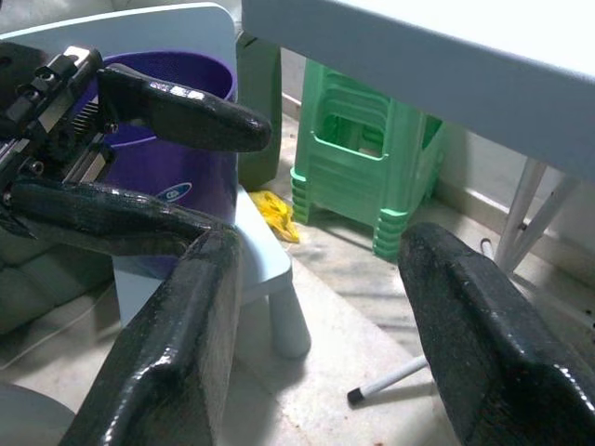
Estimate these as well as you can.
ok so the spot at (467, 63) and the spot at (393, 137), which one is further away from the camera in this shot
(A) the spot at (393, 137)
(B) the spot at (467, 63)
(A) the spot at (393, 137)

How far from the camera would you say the spot at (418, 398) is?
(A) 53.5 centimeters
(B) 79.2 centimeters
(C) 173.6 centimeters
(D) 117.3 centimeters
(B) 79.2 centimeters

Tell me how much more distant the spot at (67, 285) is than the spot at (429, 72).
(A) 8.6 centimeters
(B) 17.0 centimeters
(C) 33.5 centimeters
(D) 66.2 centimeters
(D) 66.2 centimeters

Which is closer to where the photo was taken from, the spot at (408, 280) or the spot at (146, 240)?
(A) the spot at (408, 280)
(B) the spot at (146, 240)
(A) the spot at (408, 280)

Please give distance of the spot at (146, 240) from the spot at (418, 398).
(A) 81.7 centimeters
(B) 41.4 centimeters
(C) 58.1 centimeters
(D) 29.5 centimeters
(A) 81.7 centimeters

